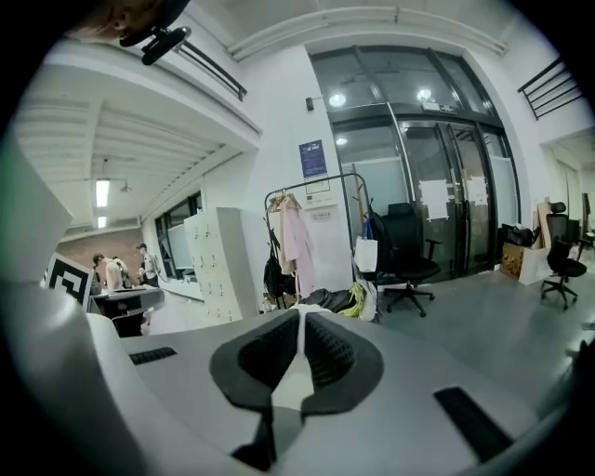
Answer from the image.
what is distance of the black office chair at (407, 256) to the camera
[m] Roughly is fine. around 1.56 metres
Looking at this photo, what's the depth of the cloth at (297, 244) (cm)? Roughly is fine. around 131 centimetres
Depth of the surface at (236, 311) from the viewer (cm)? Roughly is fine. around 189 centimetres
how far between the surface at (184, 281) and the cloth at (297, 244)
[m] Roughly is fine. around 4.13 metres
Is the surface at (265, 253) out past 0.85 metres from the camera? yes
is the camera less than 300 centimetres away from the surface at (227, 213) yes
